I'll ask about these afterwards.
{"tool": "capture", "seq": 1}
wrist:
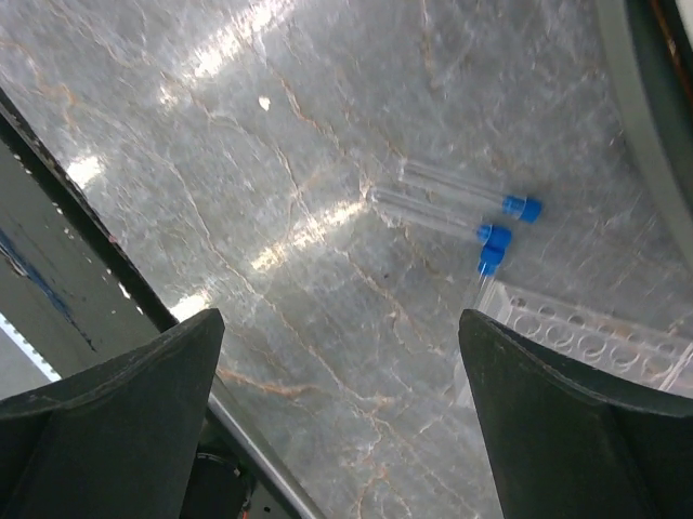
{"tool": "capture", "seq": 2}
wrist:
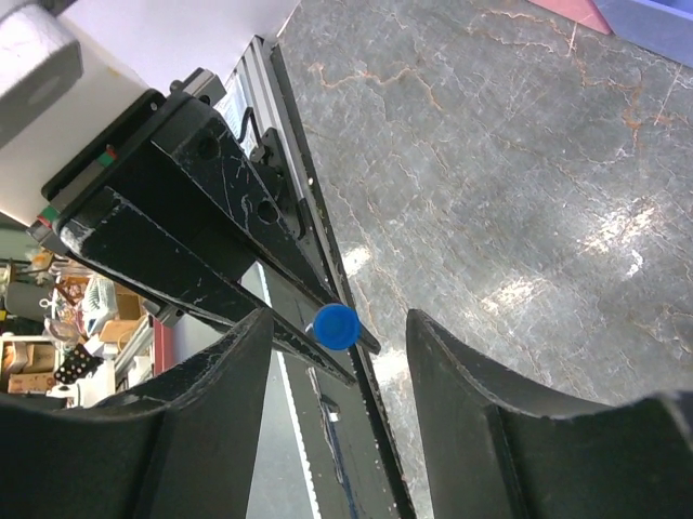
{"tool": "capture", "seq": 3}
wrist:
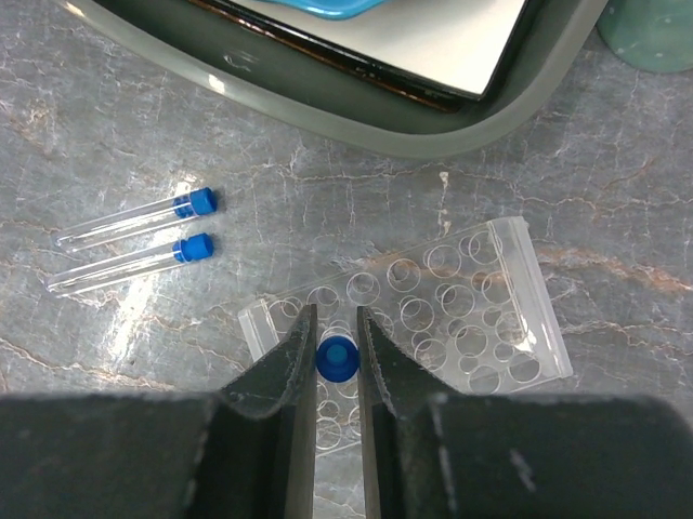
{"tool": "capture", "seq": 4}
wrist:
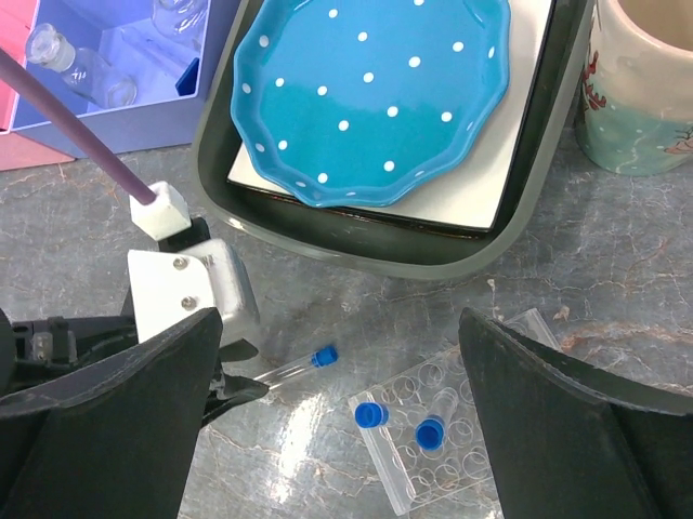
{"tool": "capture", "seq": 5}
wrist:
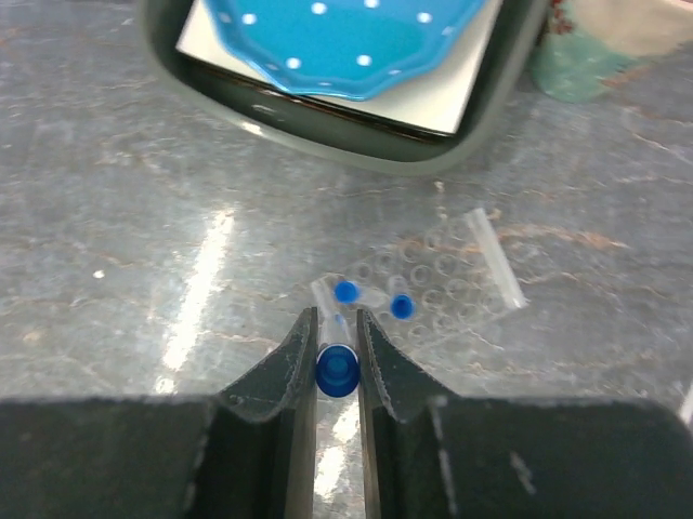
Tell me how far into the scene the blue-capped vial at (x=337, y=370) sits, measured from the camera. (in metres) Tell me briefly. Depth: 0.116 meters.
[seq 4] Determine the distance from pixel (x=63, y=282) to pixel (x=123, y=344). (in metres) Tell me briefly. About 0.291 meters, straight-line.
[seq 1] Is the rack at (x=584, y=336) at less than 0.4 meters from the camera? Yes
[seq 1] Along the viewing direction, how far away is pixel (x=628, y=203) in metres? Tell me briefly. About 0.237 meters.
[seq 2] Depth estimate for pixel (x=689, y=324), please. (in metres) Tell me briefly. The camera is 0.251 meters from pixel (x=689, y=324).
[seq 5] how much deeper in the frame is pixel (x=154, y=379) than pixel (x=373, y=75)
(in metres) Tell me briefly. Estimated 0.063 meters.
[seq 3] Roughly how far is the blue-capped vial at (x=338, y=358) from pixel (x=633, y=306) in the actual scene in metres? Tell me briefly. Somewhere around 0.180 meters.
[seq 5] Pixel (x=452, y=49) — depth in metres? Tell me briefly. Estimated at 0.291 meters.
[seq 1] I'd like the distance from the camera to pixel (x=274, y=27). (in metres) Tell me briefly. That's 0.233 meters.
